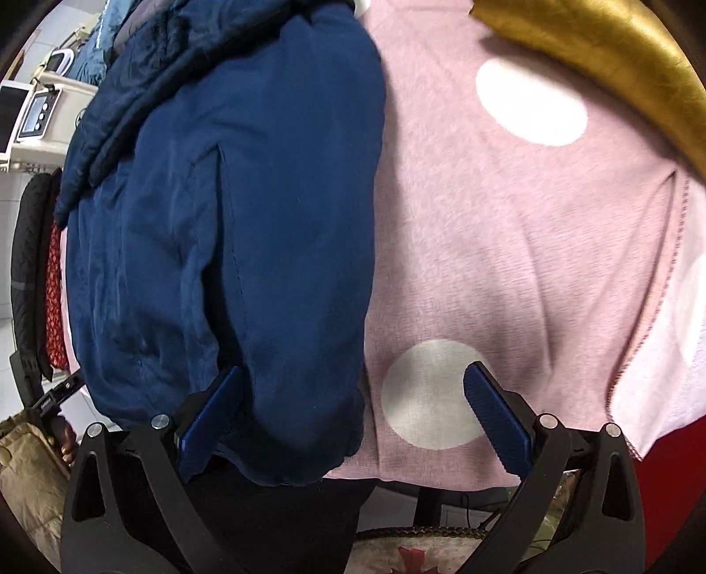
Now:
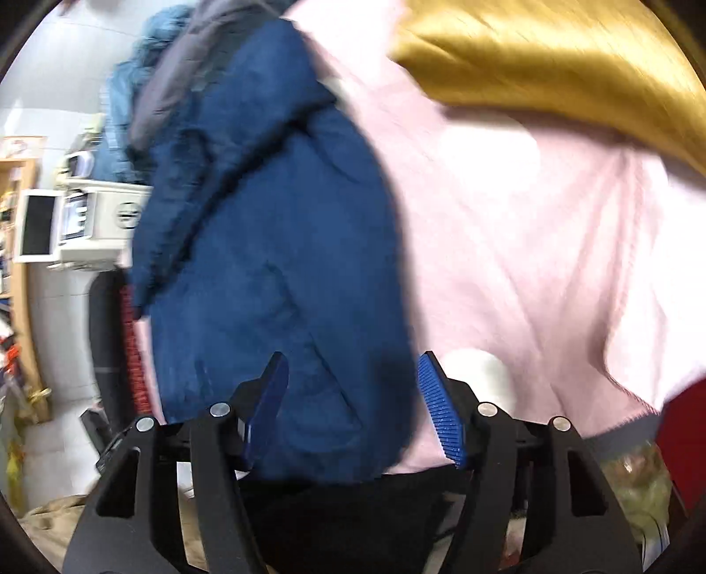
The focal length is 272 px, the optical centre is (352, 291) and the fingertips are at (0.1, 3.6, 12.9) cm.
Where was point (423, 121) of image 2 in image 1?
[453, 44]
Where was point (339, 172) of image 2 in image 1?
[336, 62]
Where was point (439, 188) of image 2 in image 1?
[457, 112]
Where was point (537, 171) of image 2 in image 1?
[582, 138]
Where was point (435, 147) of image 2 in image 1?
[462, 71]
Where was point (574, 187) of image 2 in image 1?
[621, 173]
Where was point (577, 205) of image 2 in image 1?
[623, 193]
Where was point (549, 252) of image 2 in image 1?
[586, 233]
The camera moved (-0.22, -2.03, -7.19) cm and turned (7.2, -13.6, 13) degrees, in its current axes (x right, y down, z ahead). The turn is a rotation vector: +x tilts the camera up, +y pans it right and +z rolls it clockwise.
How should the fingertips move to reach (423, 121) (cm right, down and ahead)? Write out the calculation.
In image 1: (453, 44)
Lens distortion: too large to triangulate
Depth by eye ≈ 19.1 cm
Right of the camera ≈ 6.0 cm
Down from the camera ≈ -14.3 cm
Offset = (right, down, depth) − fingertips = (6.0, -14.3, 19.1) − (0.1, 3.6, 12.9) = (5.9, -17.9, 6.2) cm
Between the fingers? no
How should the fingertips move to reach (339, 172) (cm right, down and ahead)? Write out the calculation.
In image 1: (336, 62)
Lens distortion: too large to triangulate
Depth by eye ≈ 21.3 cm
Right of the camera ≈ -1.1 cm
Down from the camera ≈ -10.0 cm
Offset = (right, down, depth) − fingertips = (-1.1, -10.0, 21.3) − (0.1, 3.6, 12.9) = (-1.2, -13.6, 8.4) cm
Between the fingers? no
